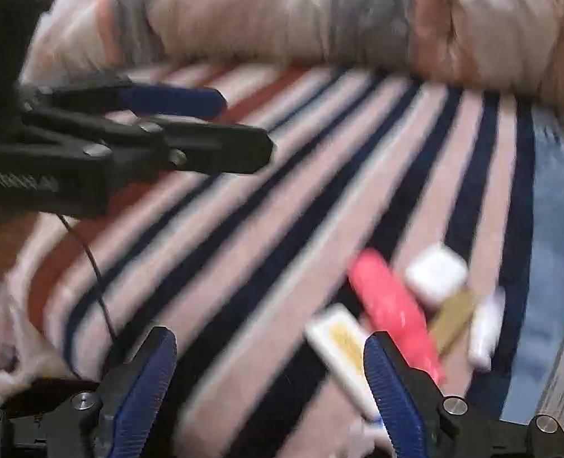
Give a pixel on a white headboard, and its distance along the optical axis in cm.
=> Not found
Is a pink tube in the frame? Yes or no?
=> Yes
Where in the image do you see a white square case, and how far from the camera (in cm)?
=> (437, 274), 25.6 centimeters
Is a white stick in the frame? Yes or no?
=> Yes
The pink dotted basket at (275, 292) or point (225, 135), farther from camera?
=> Not visible
